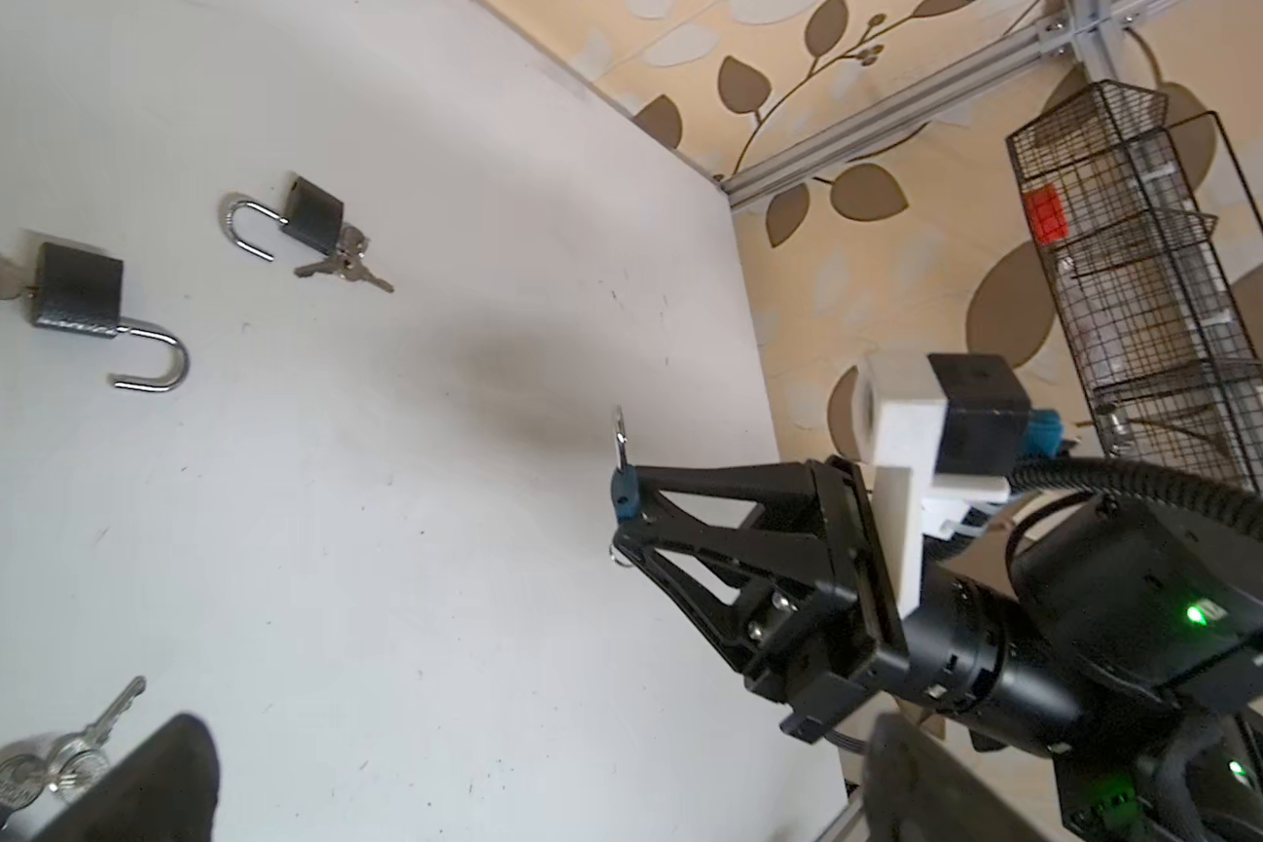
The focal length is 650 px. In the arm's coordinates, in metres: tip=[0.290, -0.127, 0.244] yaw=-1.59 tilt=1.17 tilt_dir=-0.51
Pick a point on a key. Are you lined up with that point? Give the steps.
Key: at (75, 759)
Where the gripper would land if lowered vertically: (49, 749)
Error right in the image ≈ 0.009 m
Error up in the image ≈ -0.003 m
Image right, in the arm's axes = (cos(yaw), sin(yaw)) = (cos(-1.59), sin(-1.59)) = (-0.019, -1.000)
Image up, in the arm's axes = (-sin(yaw), cos(yaw)) = (1.000, -0.019)
Move = error right * image right + error up * image up = 0.009 * (-0.019, -1.000) + (-0.003) * (1.000, -0.019) = (-0.003, -0.009) m
Target = tip + move = (0.290, -0.127) + (-0.003, -0.009) = (0.287, -0.136) m
Length of the move = sqrt((-0.003)^2 + (-0.009)^2) = 0.009 m
Lined up (within 0.02 m)? 0.009 < 0.02, so yes
